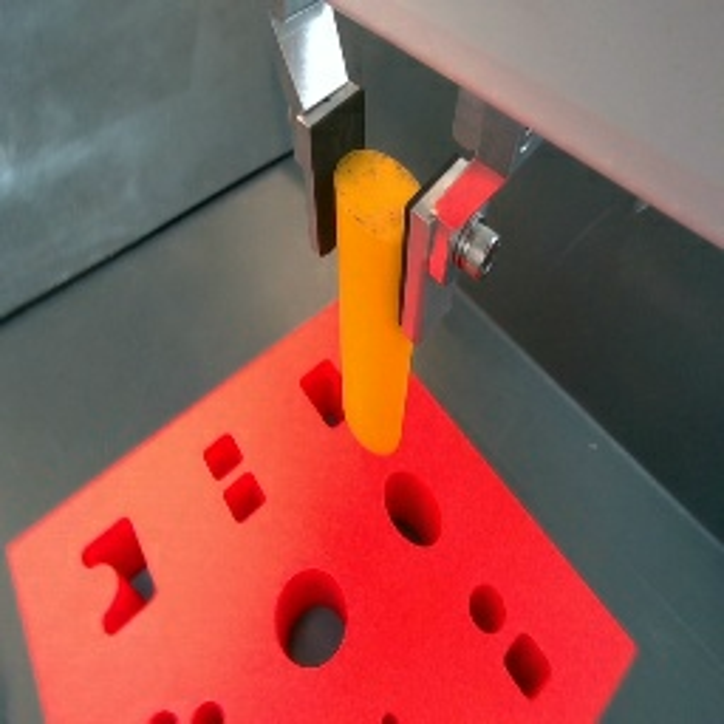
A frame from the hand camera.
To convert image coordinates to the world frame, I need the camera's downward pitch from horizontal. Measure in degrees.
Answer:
52
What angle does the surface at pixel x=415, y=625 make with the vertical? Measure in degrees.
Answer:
89
